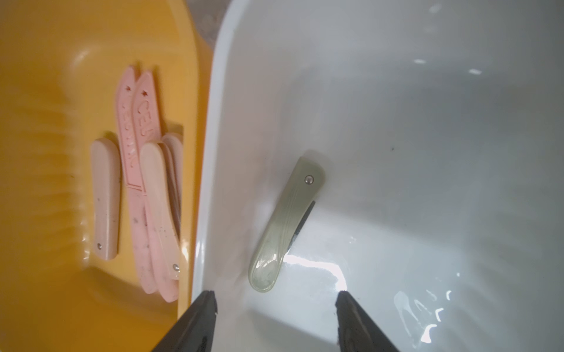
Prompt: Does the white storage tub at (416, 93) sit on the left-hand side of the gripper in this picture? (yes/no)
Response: no

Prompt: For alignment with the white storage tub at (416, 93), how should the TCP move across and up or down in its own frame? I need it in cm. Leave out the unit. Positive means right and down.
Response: (8.5, -8.1)

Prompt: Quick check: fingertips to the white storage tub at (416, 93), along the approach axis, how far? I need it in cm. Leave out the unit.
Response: 6.8

